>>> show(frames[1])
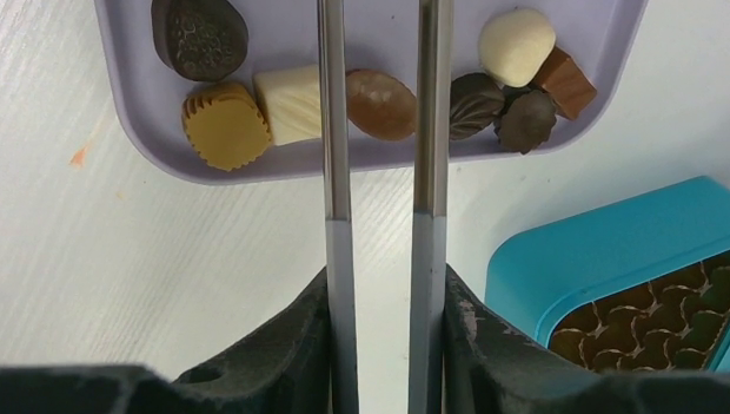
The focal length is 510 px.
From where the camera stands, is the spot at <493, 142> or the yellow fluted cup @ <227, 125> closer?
The yellow fluted cup @ <227, 125>.
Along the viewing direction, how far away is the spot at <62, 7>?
Roughly 166 mm.
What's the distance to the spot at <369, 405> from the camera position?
Roughly 343 mm.
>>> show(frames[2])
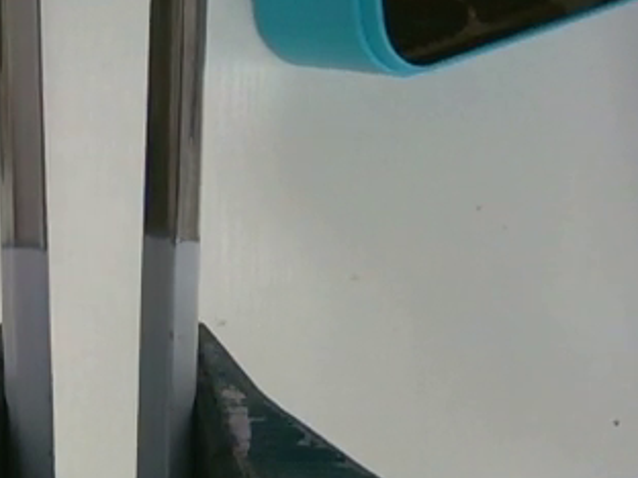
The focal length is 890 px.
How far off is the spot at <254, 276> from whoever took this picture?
Roughly 339 mm.
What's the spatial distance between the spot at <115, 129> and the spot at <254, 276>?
Roughly 84 mm.
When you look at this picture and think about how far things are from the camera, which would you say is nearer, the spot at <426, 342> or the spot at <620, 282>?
The spot at <426, 342>.
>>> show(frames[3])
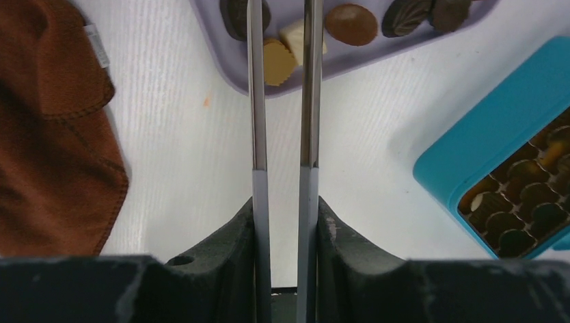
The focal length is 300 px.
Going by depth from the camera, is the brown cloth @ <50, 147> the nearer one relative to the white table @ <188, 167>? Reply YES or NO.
YES.
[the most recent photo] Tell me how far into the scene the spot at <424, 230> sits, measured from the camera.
Roughly 349 mm.
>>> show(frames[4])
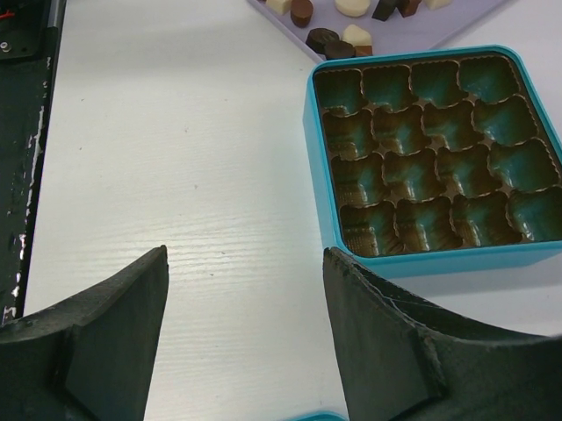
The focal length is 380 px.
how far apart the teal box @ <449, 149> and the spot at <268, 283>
Roughly 184 mm.
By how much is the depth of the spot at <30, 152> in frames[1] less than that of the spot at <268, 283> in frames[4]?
131 mm.
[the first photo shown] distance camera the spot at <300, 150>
Roughly 214 mm.
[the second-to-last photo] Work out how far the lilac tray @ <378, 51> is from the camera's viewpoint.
Roughly 219 mm.
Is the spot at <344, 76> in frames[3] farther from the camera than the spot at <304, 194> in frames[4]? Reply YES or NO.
NO.
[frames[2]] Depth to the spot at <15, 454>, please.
Roughly 97 mm.
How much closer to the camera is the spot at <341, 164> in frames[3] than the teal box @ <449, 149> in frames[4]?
48 mm.
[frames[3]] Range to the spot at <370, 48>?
Roughly 219 mm.
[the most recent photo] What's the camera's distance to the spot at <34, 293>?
Roughly 305 mm.
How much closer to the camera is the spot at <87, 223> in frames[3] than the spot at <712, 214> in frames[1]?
85 mm.
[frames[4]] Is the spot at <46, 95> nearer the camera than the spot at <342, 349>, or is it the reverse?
The spot at <342, 349>.
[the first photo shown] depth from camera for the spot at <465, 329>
Roughly 93 mm.
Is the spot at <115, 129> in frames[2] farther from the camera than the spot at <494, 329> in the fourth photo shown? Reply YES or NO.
YES.
